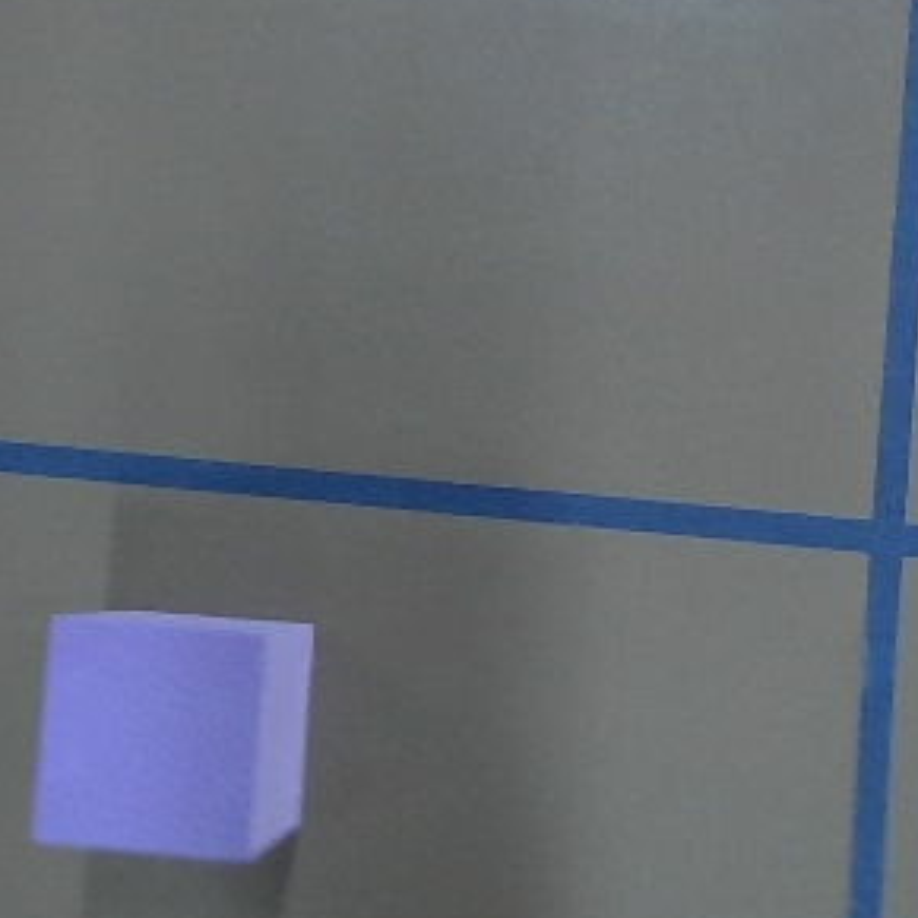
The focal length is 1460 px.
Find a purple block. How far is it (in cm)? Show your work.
Location: (166, 739)
Endpoints: (38, 726), (306, 746)
Size in pixels = sqrt((306 - 38)**2 + (746 - 726)**2) = 269 px
Real size ~ 7.8 cm
Distance = focal length * real size / size in pixels = 1460 * 7.8 / 269 = 42.3 cm
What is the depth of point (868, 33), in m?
0.470
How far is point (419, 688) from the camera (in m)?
0.459
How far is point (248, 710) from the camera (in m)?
0.399
